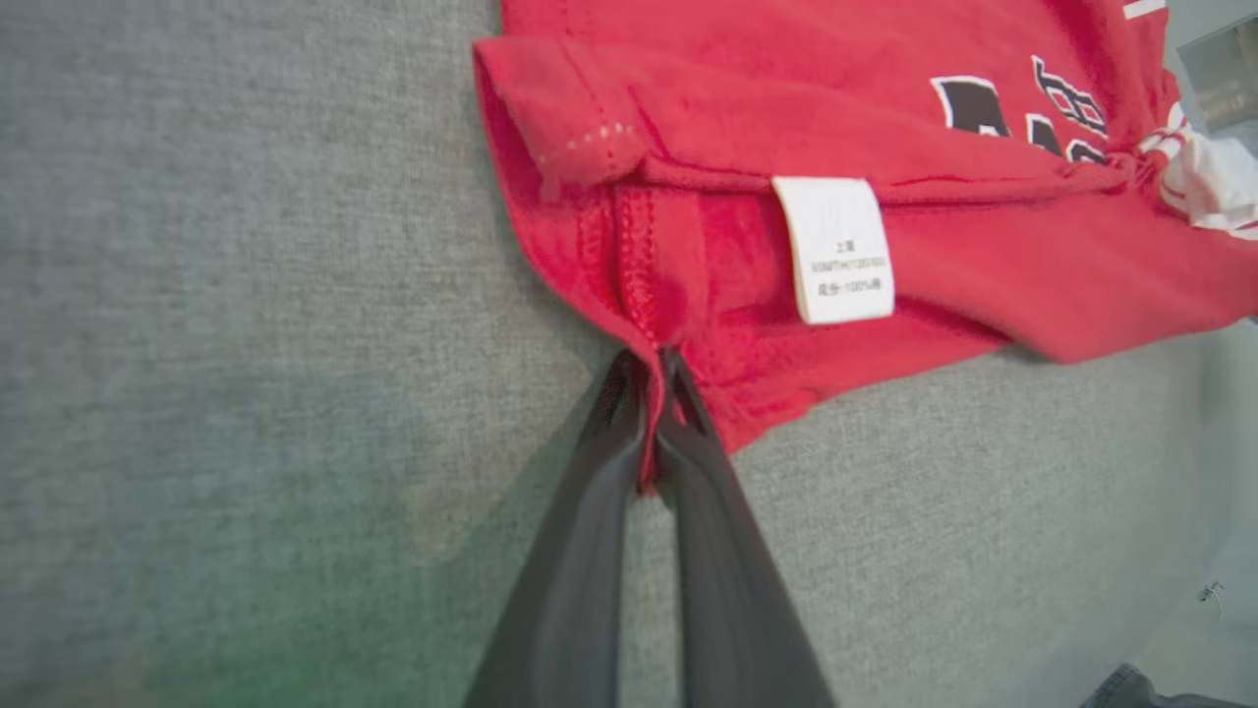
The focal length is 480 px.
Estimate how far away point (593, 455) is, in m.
0.07
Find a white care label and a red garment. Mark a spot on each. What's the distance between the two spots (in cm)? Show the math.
White care label: pixel (845, 286), depth ≈ 10.1 cm
Red garment: pixel (661, 101), depth ≈ 9.0 cm
Difference across the image ≈ 5.2 cm
Depth difference = 10.1 - 9.0 = 1.1 cm
Straight-line distance = √(difference across the image² + depth difference²) = √(5.2² + 1.1²) = 5.3 cm
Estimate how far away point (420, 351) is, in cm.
8.3
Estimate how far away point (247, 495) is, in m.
0.07
